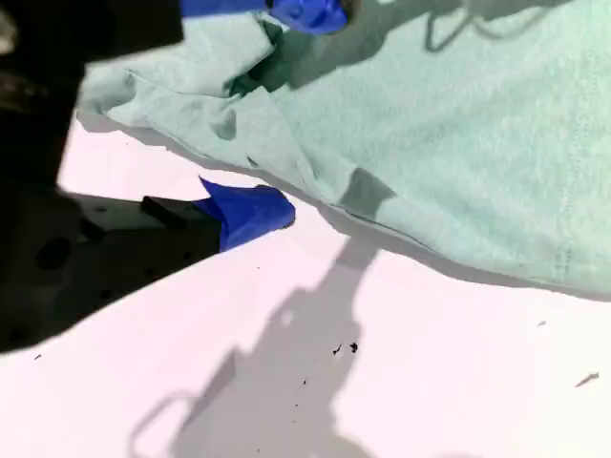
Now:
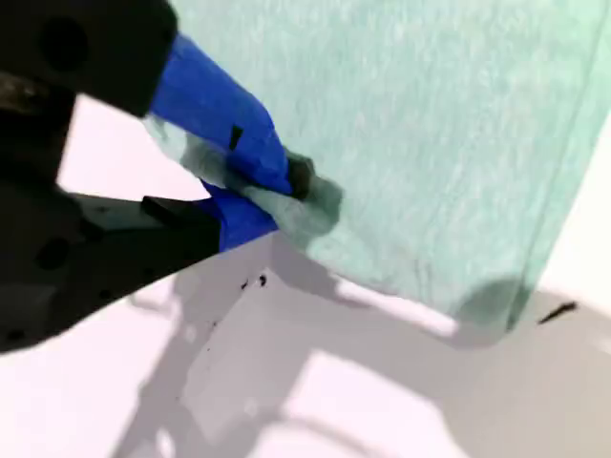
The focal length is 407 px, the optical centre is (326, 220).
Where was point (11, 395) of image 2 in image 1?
[58, 440]
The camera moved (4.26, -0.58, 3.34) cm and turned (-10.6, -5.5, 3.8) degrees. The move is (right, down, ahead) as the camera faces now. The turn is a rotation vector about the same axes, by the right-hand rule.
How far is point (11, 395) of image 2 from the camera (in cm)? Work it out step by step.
Match in image 1: (58, 440)
Lens distortion: too large to triangulate
Depth ≈ 18.5 cm
